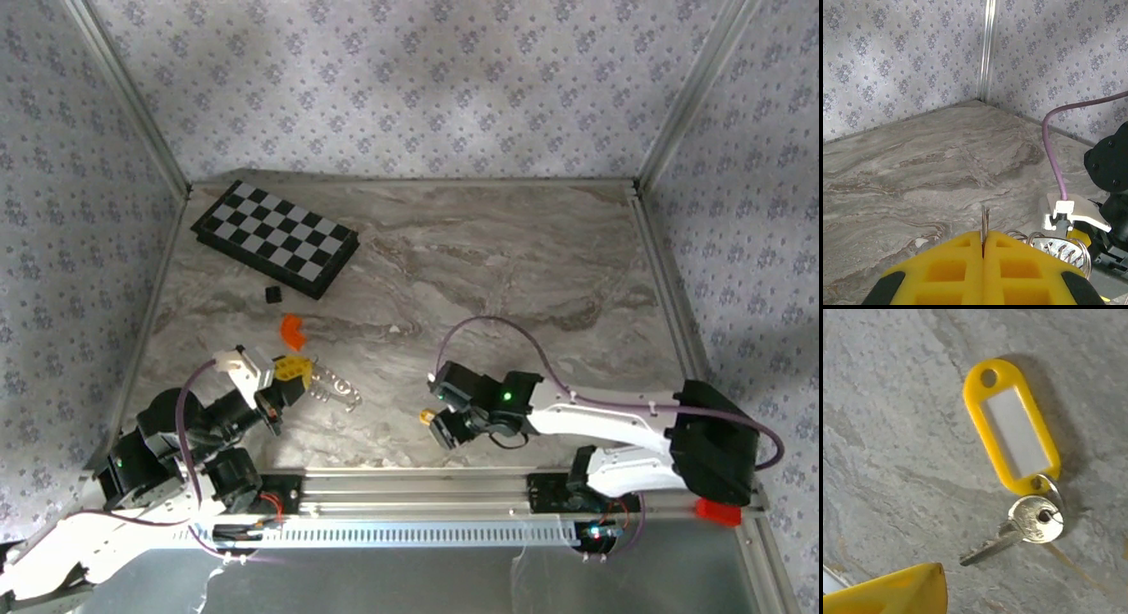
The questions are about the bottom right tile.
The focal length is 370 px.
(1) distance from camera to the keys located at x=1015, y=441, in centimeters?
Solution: Around 12.4 cm.
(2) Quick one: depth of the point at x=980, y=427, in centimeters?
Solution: Roughly 12.5 cm from the viewpoint.
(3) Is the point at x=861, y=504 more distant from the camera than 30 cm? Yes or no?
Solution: no
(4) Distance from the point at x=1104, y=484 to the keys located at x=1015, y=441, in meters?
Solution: approx 0.033 m
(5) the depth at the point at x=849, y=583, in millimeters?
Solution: Maybe 156 mm.
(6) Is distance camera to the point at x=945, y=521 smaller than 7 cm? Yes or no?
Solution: no
